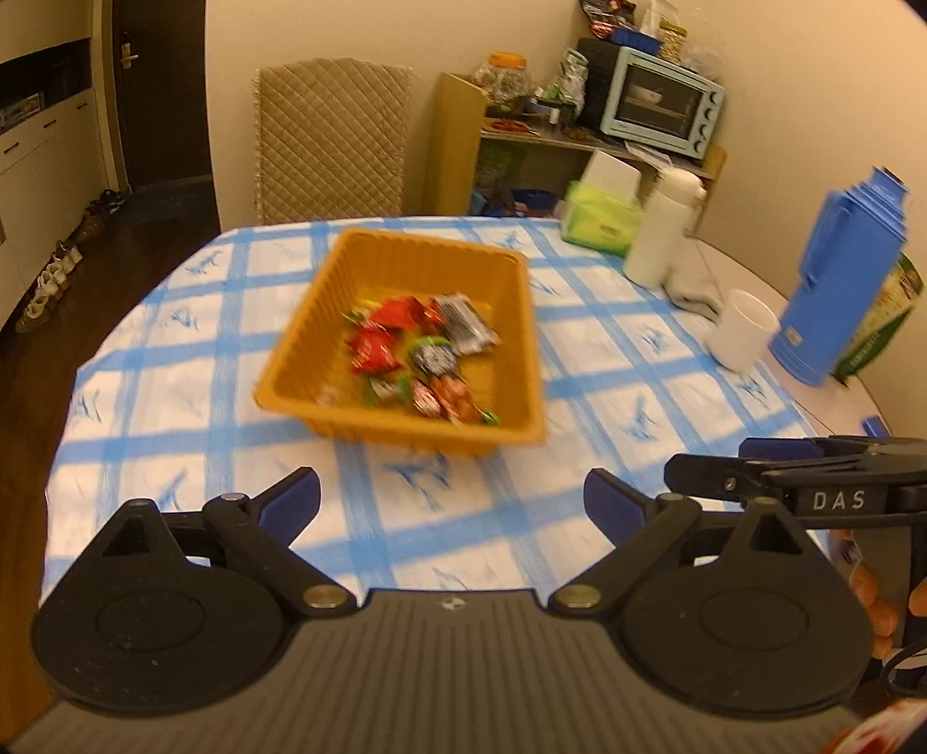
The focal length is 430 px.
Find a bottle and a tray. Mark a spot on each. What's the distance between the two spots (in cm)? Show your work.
Bottle: pixel (667, 207), depth ≈ 52.1 cm
Tray: pixel (371, 265), depth ≈ 49.1 cm
Offset across the image ≈ 40.7 cm
Depth offset = 52.1 - 49.1 = 3.0 cm
Total distance = √(offset across the image² + depth offset²) = √(40.7² + 3.0²) = 40.8 cm
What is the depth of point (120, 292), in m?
1.576
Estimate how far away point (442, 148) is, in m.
1.200
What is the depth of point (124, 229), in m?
1.952
